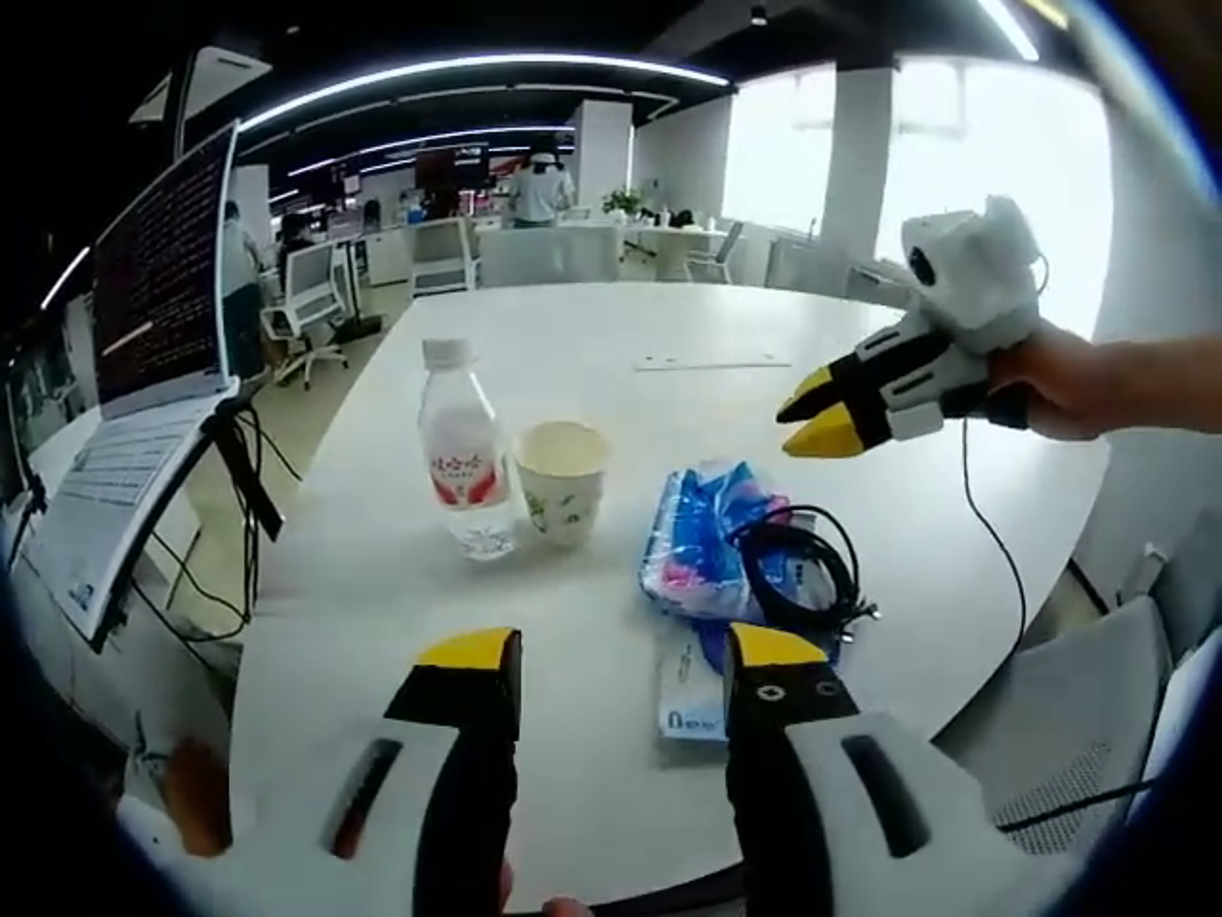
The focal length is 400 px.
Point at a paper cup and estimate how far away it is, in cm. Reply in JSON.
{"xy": [560, 480], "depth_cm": 26.6}
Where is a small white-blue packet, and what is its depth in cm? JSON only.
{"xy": [692, 692], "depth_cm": 21.2}
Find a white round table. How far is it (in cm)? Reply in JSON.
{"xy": [632, 327], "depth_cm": 75.7}
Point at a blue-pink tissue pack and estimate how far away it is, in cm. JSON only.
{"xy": [699, 535], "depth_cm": 29.4}
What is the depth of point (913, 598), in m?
0.272
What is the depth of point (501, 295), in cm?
94.8
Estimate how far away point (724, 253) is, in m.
2.763
